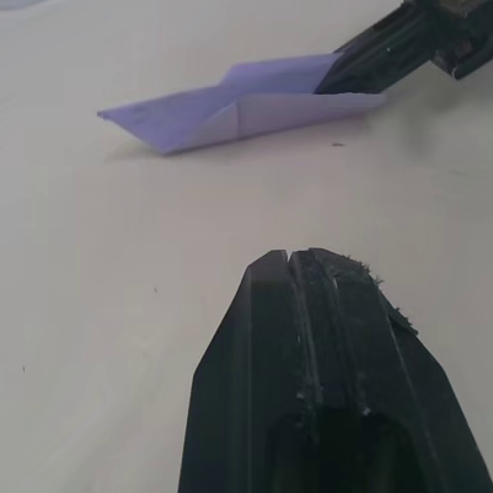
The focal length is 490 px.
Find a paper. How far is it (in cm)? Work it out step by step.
Pixel: (264, 96)
Edges: (234, 67), (248, 136)
Span in pixels = sqrt((248 - 234)**2 + (136 - 67)**2) = 70 px
Real span ~ 3.7 cm
Depth = focal length * real span / span in pixels = 490 * 3.7 / 70 = 25.9 cm
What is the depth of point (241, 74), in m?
0.245
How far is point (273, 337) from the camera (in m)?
0.064
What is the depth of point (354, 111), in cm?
26.0
